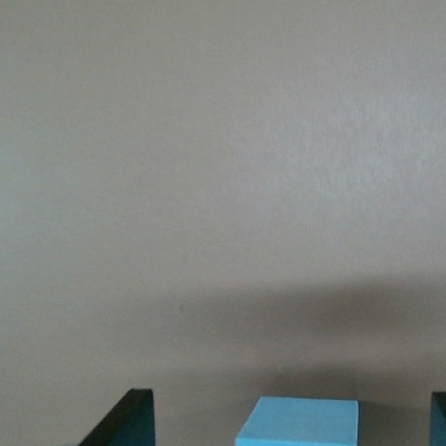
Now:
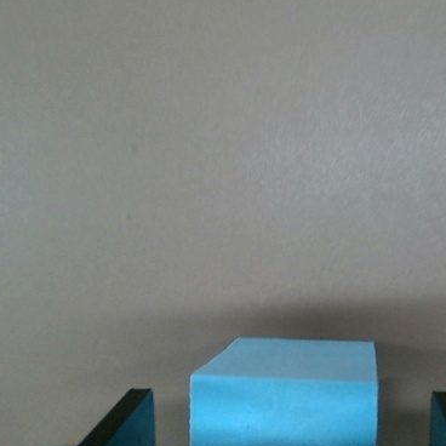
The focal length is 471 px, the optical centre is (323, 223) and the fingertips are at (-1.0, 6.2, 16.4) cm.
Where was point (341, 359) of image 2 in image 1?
[333, 419]
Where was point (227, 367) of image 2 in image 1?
[258, 430]
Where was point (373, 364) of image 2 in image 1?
[356, 423]
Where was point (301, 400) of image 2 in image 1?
out of view
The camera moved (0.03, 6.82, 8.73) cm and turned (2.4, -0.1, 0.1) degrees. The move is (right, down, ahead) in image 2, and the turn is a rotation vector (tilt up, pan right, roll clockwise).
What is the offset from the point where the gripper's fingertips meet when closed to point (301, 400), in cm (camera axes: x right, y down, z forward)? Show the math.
Same point in image 1: out of view, so can't triangulate
Depth ≈ 14.0 cm
Right of the camera = (x - centre x) × depth / focal length = (301 - 323) × 14.0 / 471 = -0.7 cm
Down from the camera = (y - centre y) × depth / focal length = (400 - 223) × 14.0 / 471 = 5.3 cm
From the fingertips = (right, down, depth) - fingertips = (-0.7, 5.3, 14.0) - (-1.0, 6.2, 16.4) = (0.3, -0.9, -2.4) cm
Between the fingers? maybe
